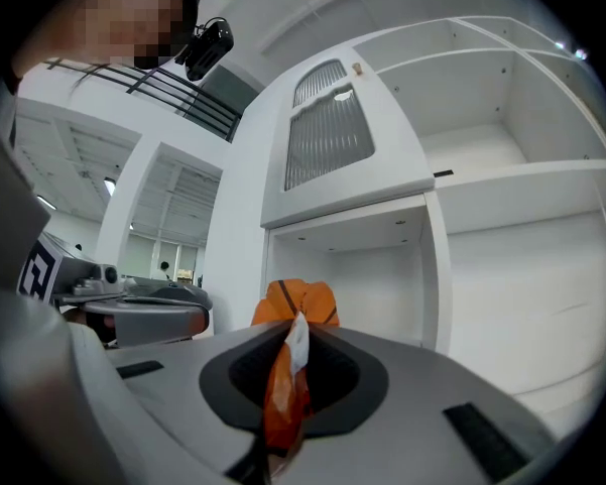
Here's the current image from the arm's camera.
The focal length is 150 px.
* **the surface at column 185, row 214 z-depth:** 287 centimeters
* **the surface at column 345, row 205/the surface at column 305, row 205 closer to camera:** the surface at column 345, row 205
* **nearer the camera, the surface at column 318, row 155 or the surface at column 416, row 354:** the surface at column 416, row 354
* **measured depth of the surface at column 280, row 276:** 30 centimeters
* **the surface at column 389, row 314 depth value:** 32 centimeters
